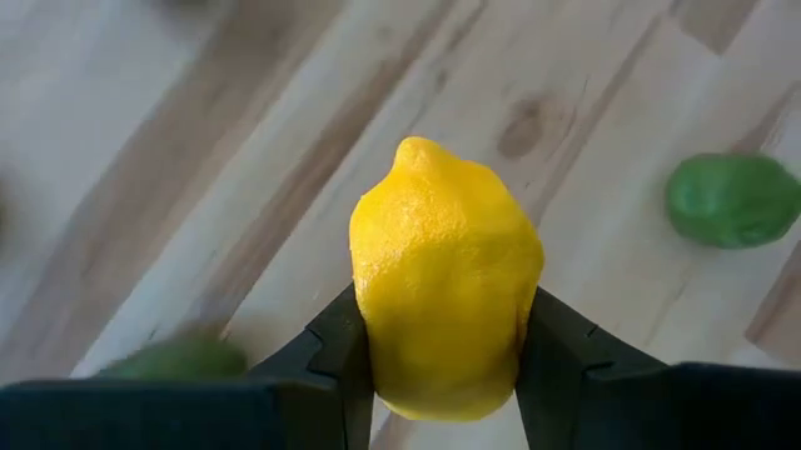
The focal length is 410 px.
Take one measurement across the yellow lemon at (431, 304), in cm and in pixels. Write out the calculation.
True size ≈ 5.8 cm
Opposite edges: (405, 417), (466, 160)
Size in the image = √((466 − 405)² + (417 − 160)²) = 264 px
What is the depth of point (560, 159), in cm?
20.6
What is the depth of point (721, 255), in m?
0.210
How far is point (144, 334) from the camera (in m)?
0.185
